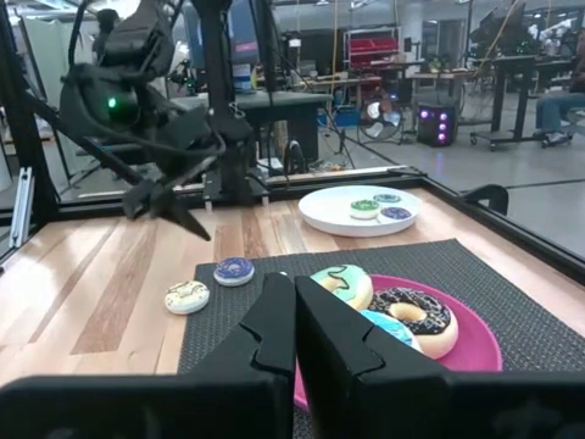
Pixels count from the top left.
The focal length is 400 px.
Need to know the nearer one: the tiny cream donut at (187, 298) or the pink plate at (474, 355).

The pink plate.

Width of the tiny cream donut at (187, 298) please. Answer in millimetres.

49 millimetres.

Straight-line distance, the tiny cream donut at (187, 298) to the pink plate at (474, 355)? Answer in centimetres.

27.4 centimetres.

